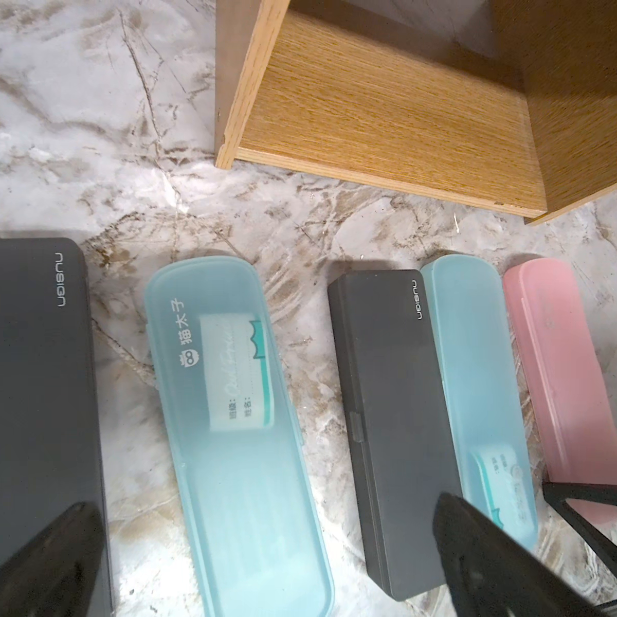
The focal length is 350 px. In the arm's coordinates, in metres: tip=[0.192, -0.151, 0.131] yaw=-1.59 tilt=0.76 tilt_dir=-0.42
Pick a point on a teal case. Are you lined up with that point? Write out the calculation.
Teal case: pixel (231, 422)
Going straight down, the gripper lands at: (202, 459)
Error right in the image ≈ 0.016 m
Error up in the image ≈ 0.017 m
Image right, in the arm's axes = (cos(yaw), sin(yaw)) = (cos(-1.59), sin(-1.59)) = (-0.019, -1.000)
Image up, in the arm's axes = (-sin(yaw), cos(yaw)) = (1.000, -0.019)
Move = error right * image right + error up * image up = 0.016 * (-0.019, -1.000) + 0.017 * (1.000, -0.019) = (0.017, -0.016) m
Target = tip + move = (0.192, -0.151) + (0.017, -0.016) = (0.209, -0.167) m
Length of the move = sqrt(0.017^2 + (-0.016)^2) = 0.023 m
Lined up (within 0.02 m)? 0.023 >= 0.02, so no
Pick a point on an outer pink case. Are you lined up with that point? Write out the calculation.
Outer pink case: pixel (560, 365)
Going straight down, the gripper lands at: (202, 459)
Error right in the image ≈ 0.303 m
Error up in the image ≈ 0.057 m
Image right, in the arm's axes = (cos(yaw), sin(yaw)) = (cos(-1.59), sin(-1.59)) = (-0.019, -1.000)
Image up, in the arm's axes = (-sin(yaw), cos(yaw)) = (1.000, -0.019)
Move = error right * image right + error up * image up = 0.303 * (-0.019, -1.000) + 0.057 * (1.000, -0.019) = (0.051, -0.304) m
Target = tip + move = (0.192, -0.151) + (0.051, -0.304) = (0.243, -0.455) m
Length of the move = sqrt(0.051^2 + (-0.304)^2) = 0.308 m
Lined up (within 0.02 m)? 0.308 >= 0.02, so no
